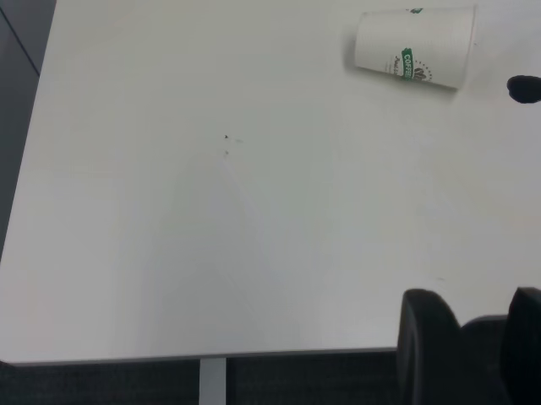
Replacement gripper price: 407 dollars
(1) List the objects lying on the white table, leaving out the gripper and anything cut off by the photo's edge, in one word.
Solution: Cup
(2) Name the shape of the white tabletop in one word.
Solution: Rectangular
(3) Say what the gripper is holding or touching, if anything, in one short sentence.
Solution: The gripper doesn't appear to be holding anything.
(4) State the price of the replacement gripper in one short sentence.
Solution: The replacement gripper costs 407 dollars.
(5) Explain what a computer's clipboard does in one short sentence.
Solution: It temporarily stores copied or cut data so that it can be pasted elsewhere.
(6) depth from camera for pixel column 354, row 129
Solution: Roughly 563 millimetres
